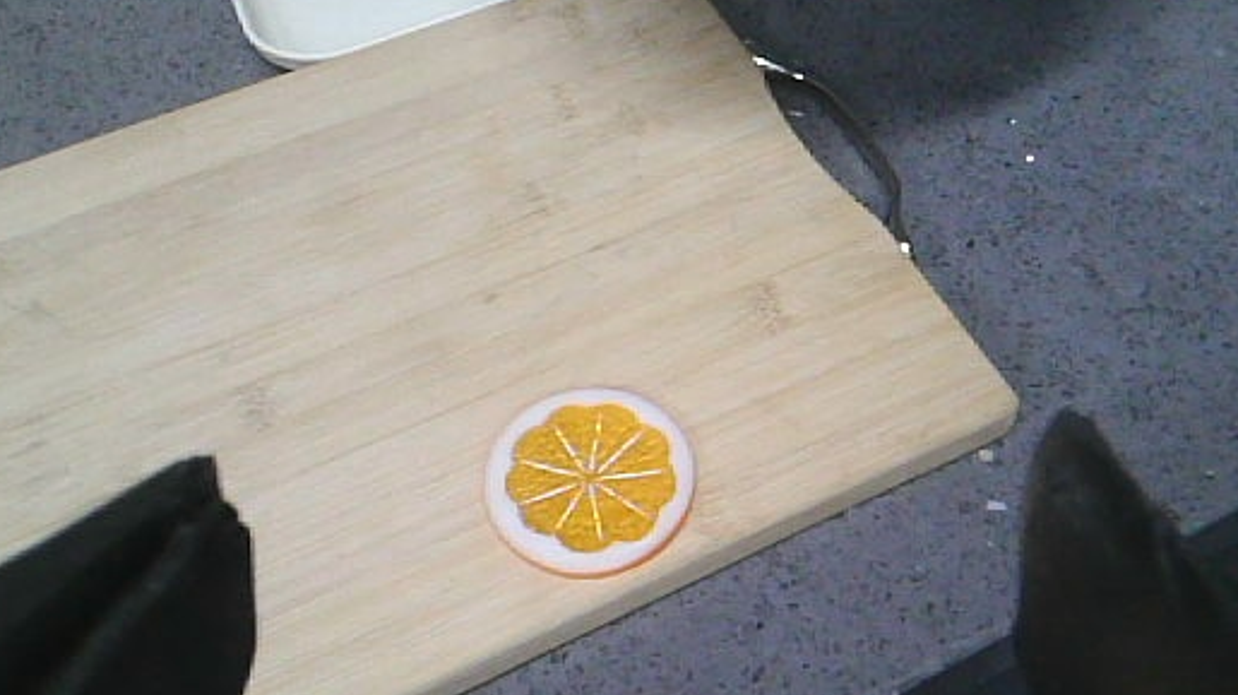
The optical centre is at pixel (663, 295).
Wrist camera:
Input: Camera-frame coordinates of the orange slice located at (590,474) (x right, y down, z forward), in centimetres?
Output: (-2.0, 5.0, 32.7)
